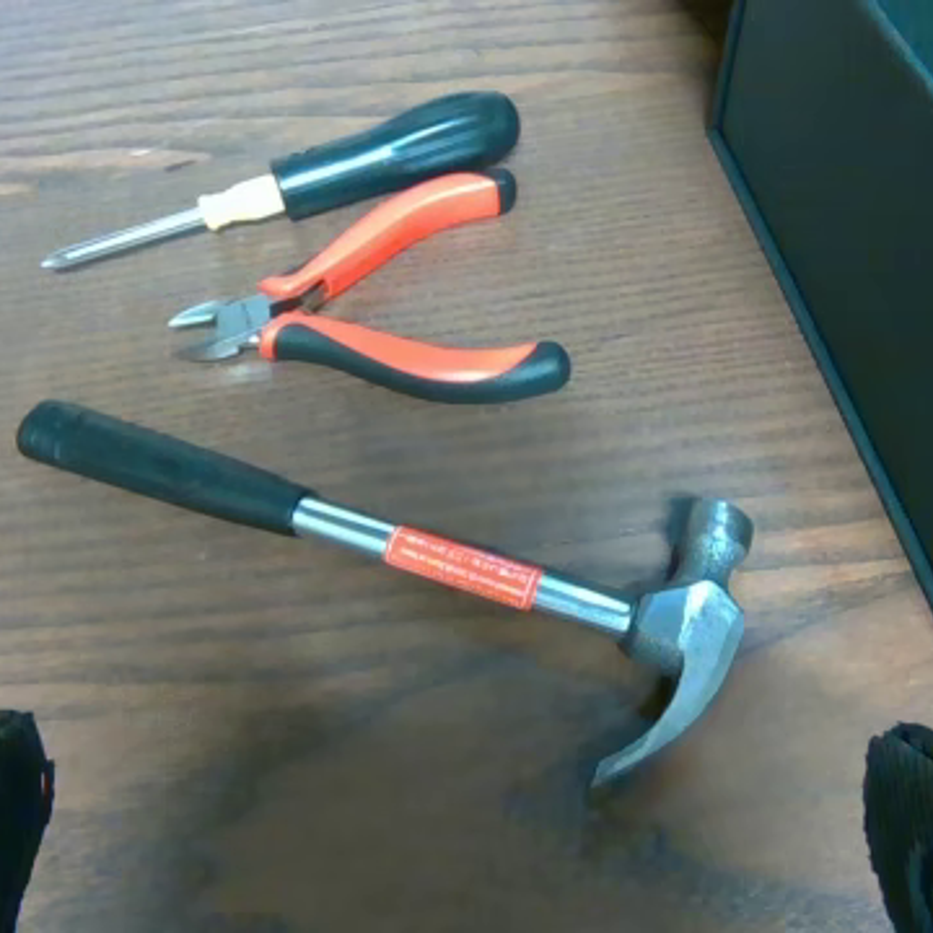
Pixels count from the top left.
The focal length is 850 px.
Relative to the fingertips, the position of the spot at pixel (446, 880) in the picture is lower.
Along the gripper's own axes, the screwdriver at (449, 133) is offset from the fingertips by 0.3 cm left, 5.1 cm up and 19.8 cm forward.
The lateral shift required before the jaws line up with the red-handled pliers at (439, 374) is 0.5 cm left.
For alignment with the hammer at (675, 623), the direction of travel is right.
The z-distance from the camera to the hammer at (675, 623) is 17.3 cm.
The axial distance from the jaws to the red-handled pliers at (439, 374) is 13.0 cm.
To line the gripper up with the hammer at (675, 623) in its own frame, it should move 4.5 cm right and 3.3 cm down.
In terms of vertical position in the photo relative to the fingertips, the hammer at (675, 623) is further up.
